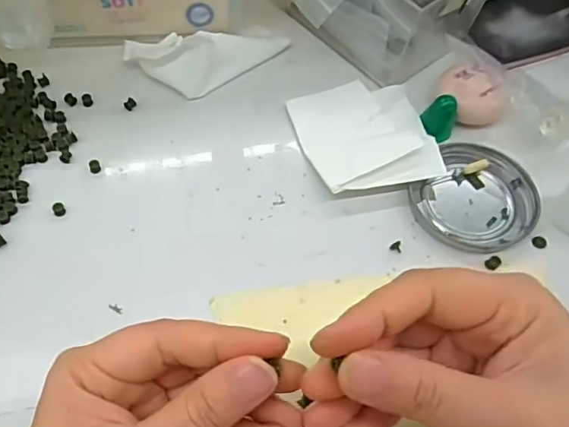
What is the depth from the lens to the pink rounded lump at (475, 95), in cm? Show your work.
Edge pixels: (435, 94), (506, 94)
Real span parallel to the image plane ≈ 4.9 cm
Apparent span = 506 − 435 = 71 px
Focal length ≈ 510 px
Depth = focal length × real span / apparent span = 510 × 4.9 / 71 = 35.2 cm
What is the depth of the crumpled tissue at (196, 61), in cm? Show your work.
Edge pixels: (124, 47), (287, 47)
Real span parallel to the image plane ≈ 12.1 cm
Apparent span = 287 − 124 = 163 px
Depth = focal length × real span / apparent span = 510 × 12.1 / 163 = 37.9 cm
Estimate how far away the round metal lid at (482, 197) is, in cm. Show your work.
Edge pixels: (408, 196), (540, 196)
Real span parallel to the image plane ≈ 8.6 cm
Apparent span = 540 − 408 = 132 px
Depth = focal length × real span / apparent span = 510 × 8.6 / 132 = 33.2 cm
